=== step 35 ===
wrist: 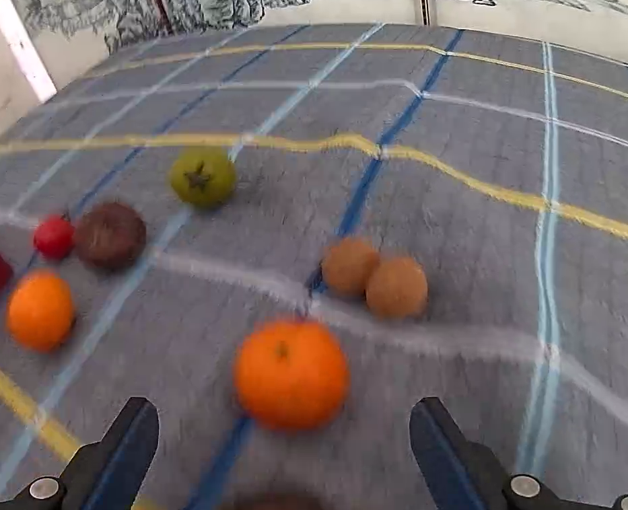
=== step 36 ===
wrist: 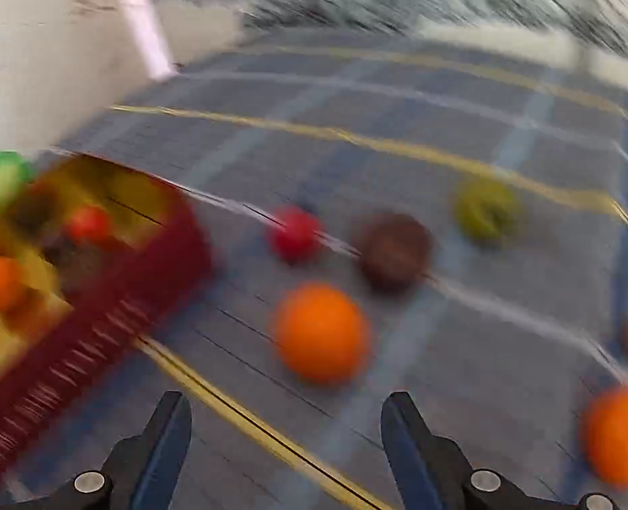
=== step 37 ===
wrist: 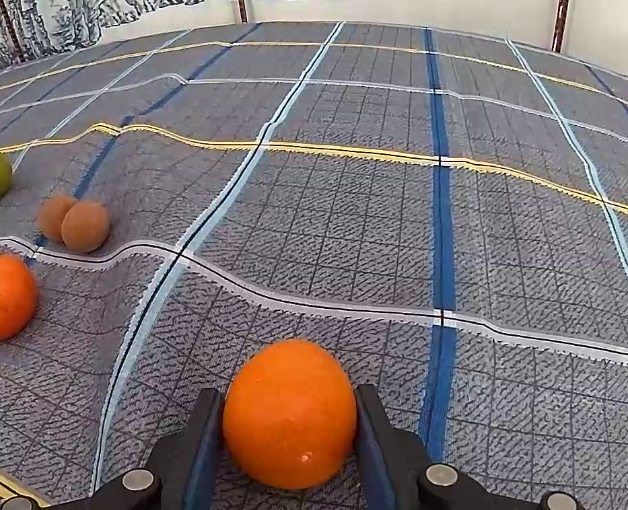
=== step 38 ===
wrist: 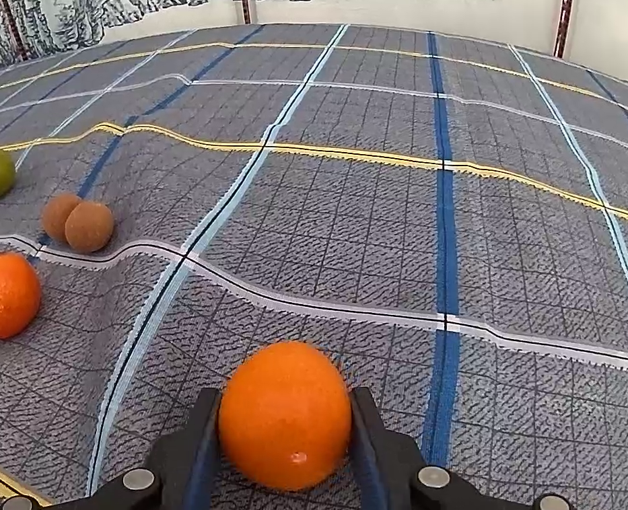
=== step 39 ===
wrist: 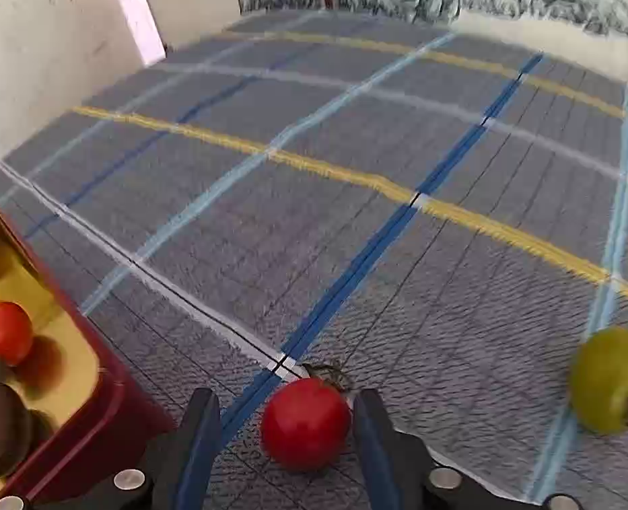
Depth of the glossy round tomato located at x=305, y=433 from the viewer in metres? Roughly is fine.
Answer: 0.11
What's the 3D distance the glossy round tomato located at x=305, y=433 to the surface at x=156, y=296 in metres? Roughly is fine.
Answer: 0.11
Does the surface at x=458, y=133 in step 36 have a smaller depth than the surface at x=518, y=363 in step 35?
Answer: nope
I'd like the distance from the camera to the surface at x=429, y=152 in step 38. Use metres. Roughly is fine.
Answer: 0.23
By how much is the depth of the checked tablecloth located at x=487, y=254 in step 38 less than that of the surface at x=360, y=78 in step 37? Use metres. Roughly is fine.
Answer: 0.14
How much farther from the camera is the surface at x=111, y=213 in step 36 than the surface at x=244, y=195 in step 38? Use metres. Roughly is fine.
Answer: 0.10
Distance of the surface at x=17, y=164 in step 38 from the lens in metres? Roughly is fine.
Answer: 0.26
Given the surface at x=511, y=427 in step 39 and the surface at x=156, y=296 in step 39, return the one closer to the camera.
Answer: surface at x=511, y=427 in step 39
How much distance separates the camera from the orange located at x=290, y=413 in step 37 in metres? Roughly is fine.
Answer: 0.09
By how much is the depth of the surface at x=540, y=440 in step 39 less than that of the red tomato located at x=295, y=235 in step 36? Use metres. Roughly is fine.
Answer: 0.10
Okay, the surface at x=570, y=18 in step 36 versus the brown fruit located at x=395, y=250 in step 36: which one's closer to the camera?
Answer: brown fruit located at x=395, y=250 in step 36
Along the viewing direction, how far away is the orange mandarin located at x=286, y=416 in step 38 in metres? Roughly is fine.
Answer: 0.09
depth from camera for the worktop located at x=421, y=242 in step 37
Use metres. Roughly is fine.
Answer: 0.18
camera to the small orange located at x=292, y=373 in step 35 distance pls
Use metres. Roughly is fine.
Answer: 0.13
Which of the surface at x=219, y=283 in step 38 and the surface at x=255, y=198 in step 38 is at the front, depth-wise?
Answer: surface at x=219, y=283 in step 38
